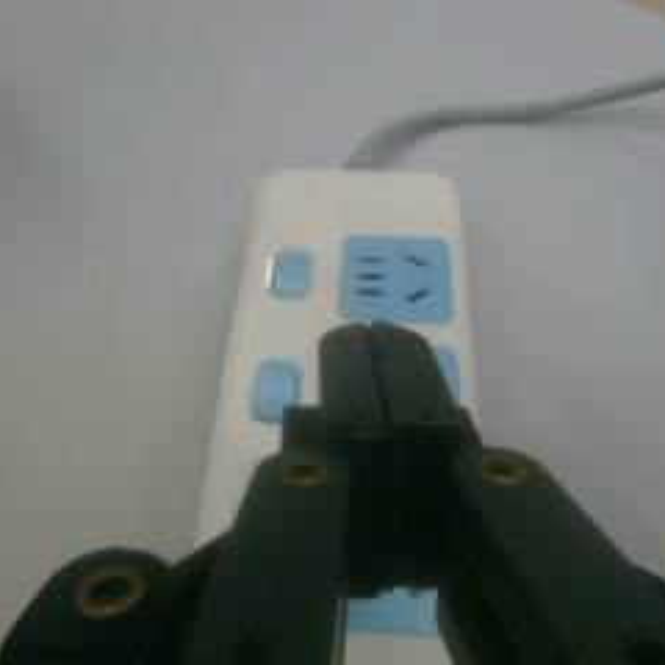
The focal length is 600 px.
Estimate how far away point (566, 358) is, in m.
0.206
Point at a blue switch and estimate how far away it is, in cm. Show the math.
Pixel: (278, 389)
Opposite edges: (253, 390), (297, 390)
Apparent span = 297 - 253 = 44 px
True span ~ 1.2 cm
Distance from the camera = focal length * true span / apparent span = 600 * 1.2 / 44 = 16.4 cm
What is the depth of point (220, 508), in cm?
15.0
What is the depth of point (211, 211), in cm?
24.6
